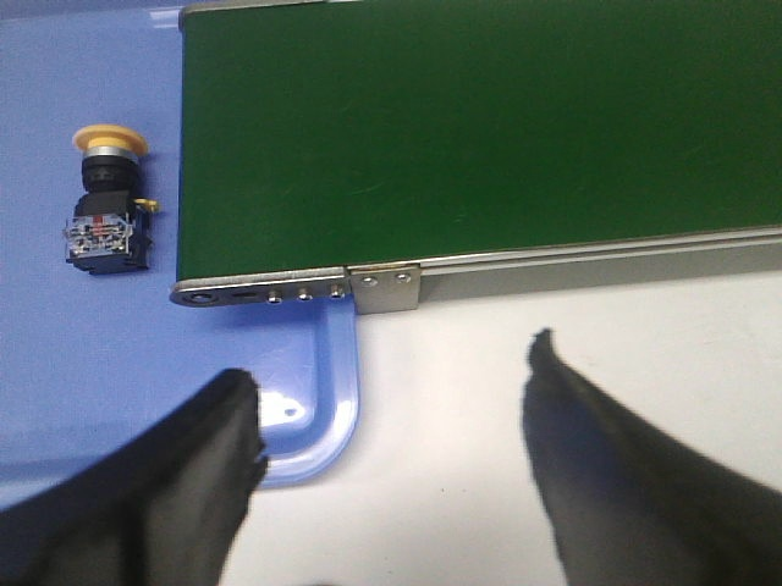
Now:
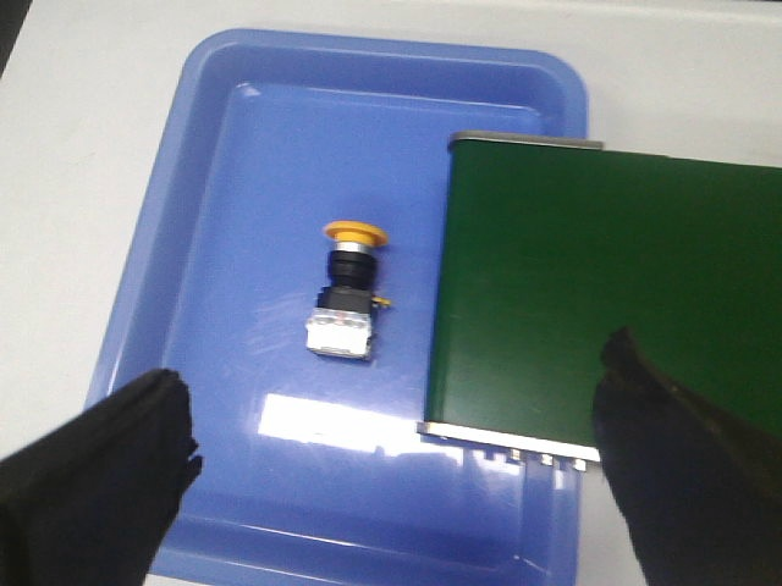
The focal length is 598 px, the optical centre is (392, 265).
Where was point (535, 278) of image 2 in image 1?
[276, 131]
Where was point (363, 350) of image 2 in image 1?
[127, 250]
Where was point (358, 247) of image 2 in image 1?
[111, 150]
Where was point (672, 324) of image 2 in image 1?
[410, 146]
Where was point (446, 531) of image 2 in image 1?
hidden
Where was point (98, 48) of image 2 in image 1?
out of view
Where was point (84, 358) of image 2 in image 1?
out of view
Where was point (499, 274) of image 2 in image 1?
[239, 133]
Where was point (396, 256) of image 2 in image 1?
[166, 163]
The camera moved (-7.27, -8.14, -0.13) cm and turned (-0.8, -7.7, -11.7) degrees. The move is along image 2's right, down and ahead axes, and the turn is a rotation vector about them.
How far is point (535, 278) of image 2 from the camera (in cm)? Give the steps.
Match in image 1: (276, 131)
Lens distortion: small
With the camera's turn undone = (276, 131) rotated by (0.8, 7.7, 11.7) degrees = (387, 112)
Shift in y = 112 - 278 = -166 px
Pixels from centre = 112 - 265 = -153 px
Depth = (focal length * move down - pixels from centre * move ahead) / shift = (598 * (-8.14) - (-153) * (-0.13)) / (-166) = (-4867.72 - 19.89) / (-166) = -4887.61 / (-166) = 29.4 cm
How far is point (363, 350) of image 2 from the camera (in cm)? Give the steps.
Match in image 1: (127, 250)
Lens distortion: small
With the camera's turn undone = (127, 250) rotated by (0.8, 7.7, 11.7) degrees = (226, 200)
Shift in y = 200 - 350 = -150 px
Pixels from centre = 200 - 265 = -65 px
Depth = (focal length * move down - pixels from centre * move ahead) / shift = (598 * (-8.14) - (-65) * (-0.13)) / (-150) = (-4867.72 - 8.45) / (-150) = -4876.17 / (-150) = 32.5 cm
